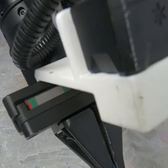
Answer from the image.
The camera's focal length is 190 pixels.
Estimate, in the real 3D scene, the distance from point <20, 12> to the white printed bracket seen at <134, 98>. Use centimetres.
12.4 cm
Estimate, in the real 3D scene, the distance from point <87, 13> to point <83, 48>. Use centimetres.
1.3 cm
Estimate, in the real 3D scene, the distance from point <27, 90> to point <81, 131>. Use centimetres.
4.3 cm
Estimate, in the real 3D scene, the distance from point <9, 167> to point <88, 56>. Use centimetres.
36.1 cm
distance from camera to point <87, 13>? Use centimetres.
6.7 cm
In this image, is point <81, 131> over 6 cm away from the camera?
yes
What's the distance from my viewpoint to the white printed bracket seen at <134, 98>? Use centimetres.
5.9 cm
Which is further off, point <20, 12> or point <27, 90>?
point <20, 12>
